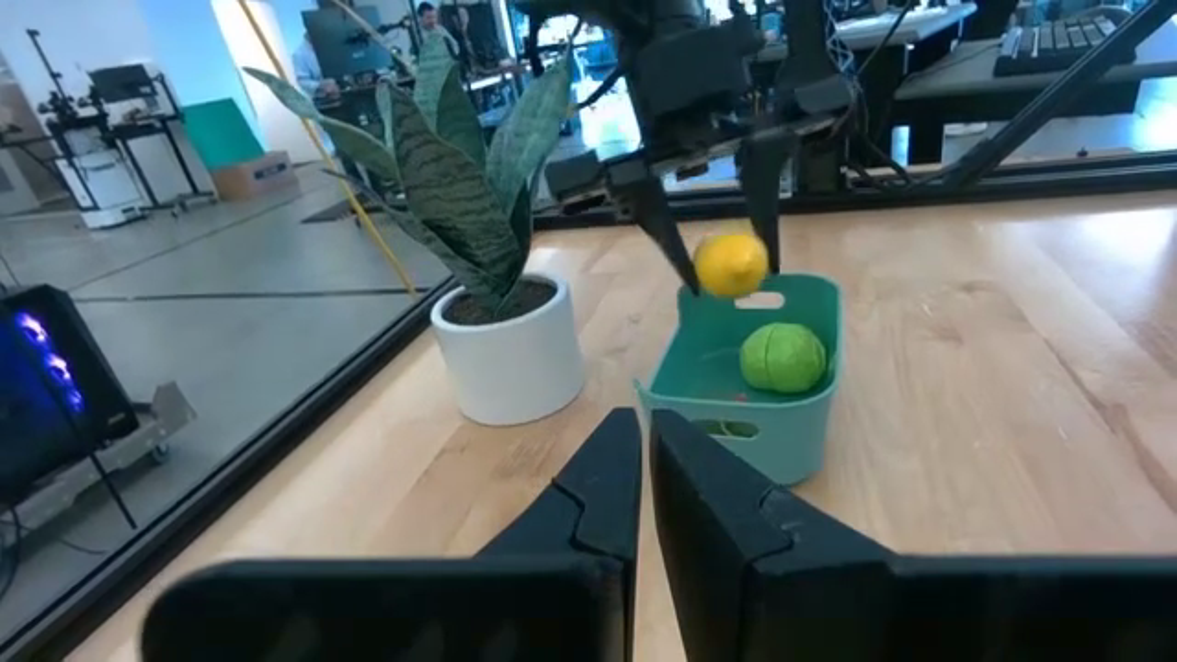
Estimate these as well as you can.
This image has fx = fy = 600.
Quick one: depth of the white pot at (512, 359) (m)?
0.378
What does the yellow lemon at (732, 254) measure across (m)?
0.040
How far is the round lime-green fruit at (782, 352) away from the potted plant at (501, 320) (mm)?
180
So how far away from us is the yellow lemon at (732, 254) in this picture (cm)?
33.0
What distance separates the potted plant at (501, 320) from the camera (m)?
0.394
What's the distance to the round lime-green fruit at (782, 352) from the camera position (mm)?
361
